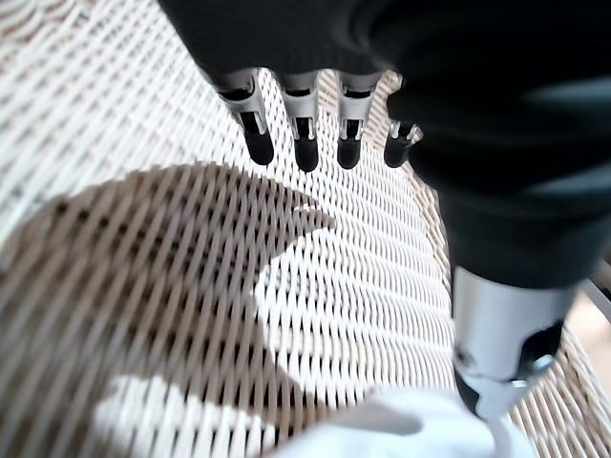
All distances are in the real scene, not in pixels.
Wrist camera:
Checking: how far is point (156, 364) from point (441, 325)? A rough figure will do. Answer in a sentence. They're about 0.19m apart.
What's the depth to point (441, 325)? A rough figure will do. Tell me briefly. Looks like 0.22m.
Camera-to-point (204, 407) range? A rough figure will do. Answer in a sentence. It's roughly 0.10m from the lens.
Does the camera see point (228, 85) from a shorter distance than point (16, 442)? No
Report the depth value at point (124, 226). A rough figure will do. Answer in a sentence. I'd say 0.11m.
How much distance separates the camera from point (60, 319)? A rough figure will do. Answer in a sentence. The depth is 0.09m.
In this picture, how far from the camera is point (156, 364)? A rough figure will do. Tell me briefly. Looks like 0.10m.
